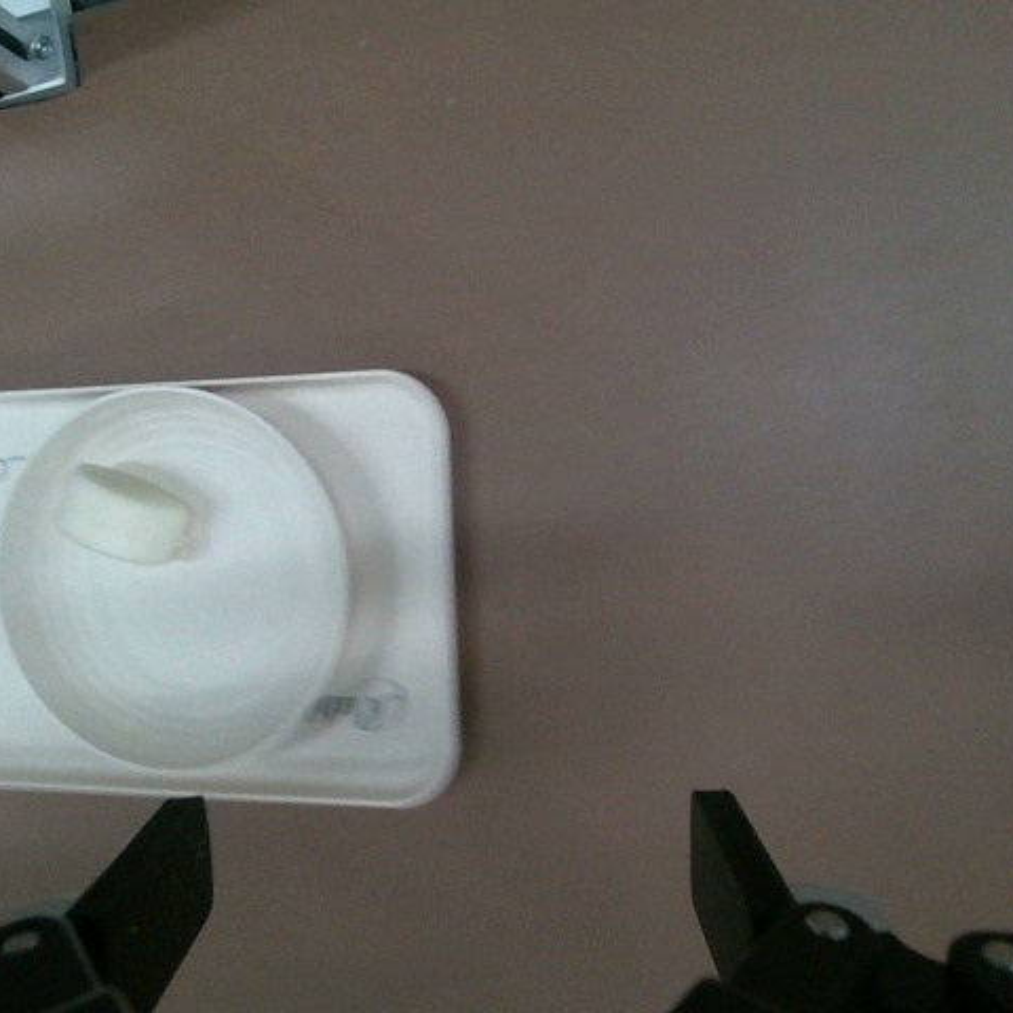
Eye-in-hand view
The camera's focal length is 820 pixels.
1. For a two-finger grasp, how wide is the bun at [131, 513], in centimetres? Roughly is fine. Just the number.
4
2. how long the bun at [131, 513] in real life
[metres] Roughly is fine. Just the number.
0.06
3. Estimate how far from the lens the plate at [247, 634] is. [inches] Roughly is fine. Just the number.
17
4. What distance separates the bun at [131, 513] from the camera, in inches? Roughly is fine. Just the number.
16
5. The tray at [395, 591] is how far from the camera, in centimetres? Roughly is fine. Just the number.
42
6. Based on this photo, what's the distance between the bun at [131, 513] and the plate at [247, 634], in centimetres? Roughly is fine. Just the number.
9
